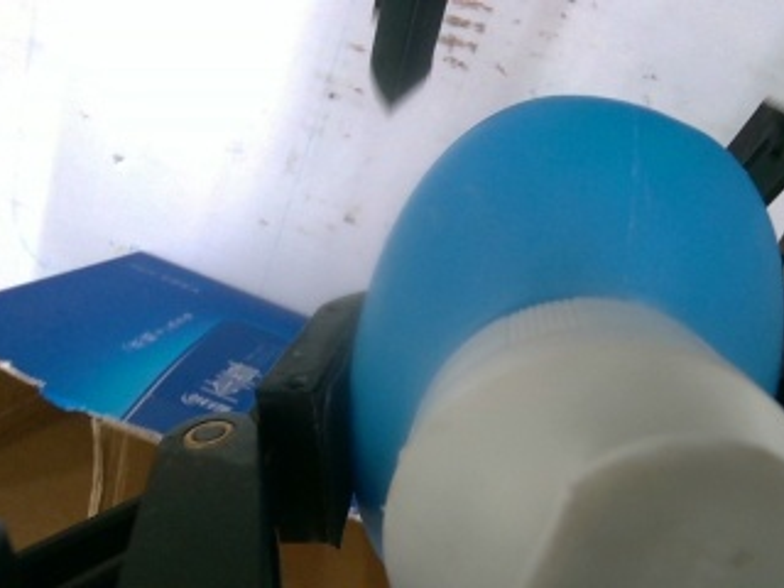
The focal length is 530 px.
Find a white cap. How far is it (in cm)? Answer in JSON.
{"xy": [608, 469], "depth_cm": 5.2}
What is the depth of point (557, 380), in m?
0.061
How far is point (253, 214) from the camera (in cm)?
35.1
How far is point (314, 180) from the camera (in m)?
0.342
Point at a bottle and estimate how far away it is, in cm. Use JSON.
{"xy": [579, 447], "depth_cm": 5.4}
